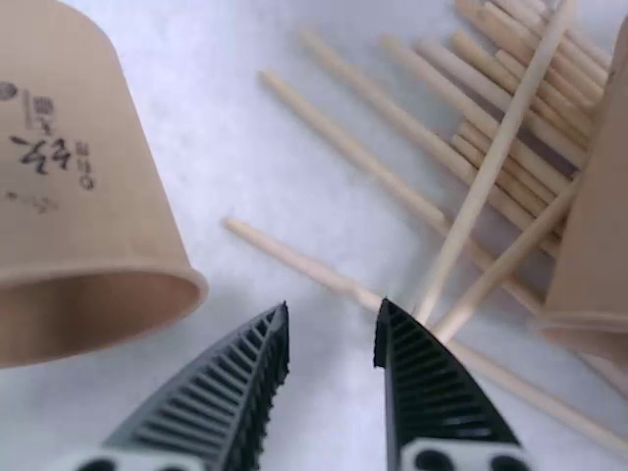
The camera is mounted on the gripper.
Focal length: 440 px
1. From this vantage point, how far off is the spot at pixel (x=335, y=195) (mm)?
151 millimetres
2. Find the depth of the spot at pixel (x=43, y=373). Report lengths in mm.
148 millimetres
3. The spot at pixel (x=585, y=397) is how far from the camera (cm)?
13.2 centimetres
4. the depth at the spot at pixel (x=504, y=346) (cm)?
13.7 centimetres
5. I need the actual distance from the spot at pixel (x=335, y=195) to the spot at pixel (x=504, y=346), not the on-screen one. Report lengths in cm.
7.2 centimetres
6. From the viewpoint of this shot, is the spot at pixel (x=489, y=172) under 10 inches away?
yes
